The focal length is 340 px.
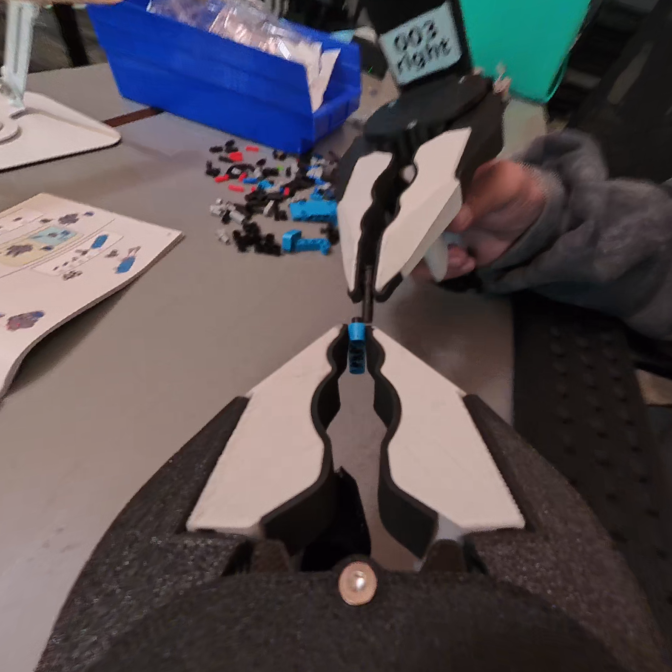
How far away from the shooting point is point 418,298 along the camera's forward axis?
31.3cm

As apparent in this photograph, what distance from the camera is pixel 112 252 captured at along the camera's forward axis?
29.0 cm

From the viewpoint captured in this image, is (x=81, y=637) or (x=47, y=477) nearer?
(x=81, y=637)

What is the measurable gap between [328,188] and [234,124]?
6.75 inches

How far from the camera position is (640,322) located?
11.41 inches

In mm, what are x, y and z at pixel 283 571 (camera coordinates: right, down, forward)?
(-8, 39, 54)

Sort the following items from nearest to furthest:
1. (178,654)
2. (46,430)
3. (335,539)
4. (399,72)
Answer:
(178,654)
(335,539)
(46,430)
(399,72)

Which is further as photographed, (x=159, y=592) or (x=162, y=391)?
(x=162, y=391)

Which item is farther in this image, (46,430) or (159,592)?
(46,430)

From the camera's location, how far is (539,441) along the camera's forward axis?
0.200 metres

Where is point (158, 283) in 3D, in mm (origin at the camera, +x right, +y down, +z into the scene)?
(-133, -38, 277)

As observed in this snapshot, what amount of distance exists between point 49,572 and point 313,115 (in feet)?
1.566

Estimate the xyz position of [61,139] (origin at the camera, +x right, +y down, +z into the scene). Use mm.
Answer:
(-285, -203, 402)

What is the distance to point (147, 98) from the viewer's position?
506 mm

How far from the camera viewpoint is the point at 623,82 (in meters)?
1.047

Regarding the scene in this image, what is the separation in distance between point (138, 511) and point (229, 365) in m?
0.169

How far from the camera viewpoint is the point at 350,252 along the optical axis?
6.28 inches

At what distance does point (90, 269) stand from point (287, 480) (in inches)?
10.66

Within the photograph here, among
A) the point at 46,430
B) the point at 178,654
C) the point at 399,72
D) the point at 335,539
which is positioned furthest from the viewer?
the point at 399,72

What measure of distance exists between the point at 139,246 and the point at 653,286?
1.420 ft

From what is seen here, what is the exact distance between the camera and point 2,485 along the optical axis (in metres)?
0.168

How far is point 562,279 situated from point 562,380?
0.097m

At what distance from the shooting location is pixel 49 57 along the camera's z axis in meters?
2.309
